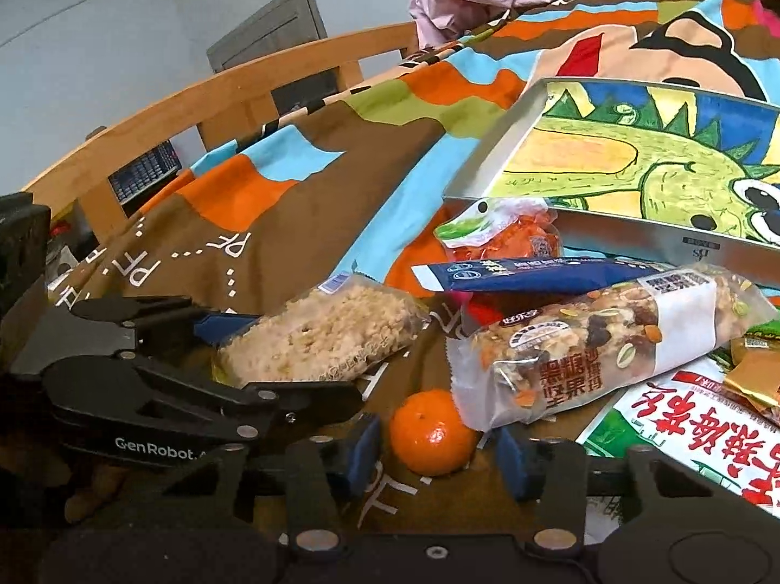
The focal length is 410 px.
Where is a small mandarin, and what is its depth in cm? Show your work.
Position in the image: (432, 430)
Opposite edges: (405, 399), (453, 472)
Size in pixels = √((453 − 405)² + (472 − 399)²) = 87 px
Physical size ≈ 3.2 cm
Distance = focal length × physical size / size in pixels = 410 × 3.2 / 87 = 15.1 cm
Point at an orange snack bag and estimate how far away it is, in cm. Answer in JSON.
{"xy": [507, 239], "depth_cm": 22.8}
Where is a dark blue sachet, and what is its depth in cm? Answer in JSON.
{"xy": [519, 273], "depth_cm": 17.6}
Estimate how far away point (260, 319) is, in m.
0.20
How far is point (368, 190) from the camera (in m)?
0.30
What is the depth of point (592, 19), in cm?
42.7
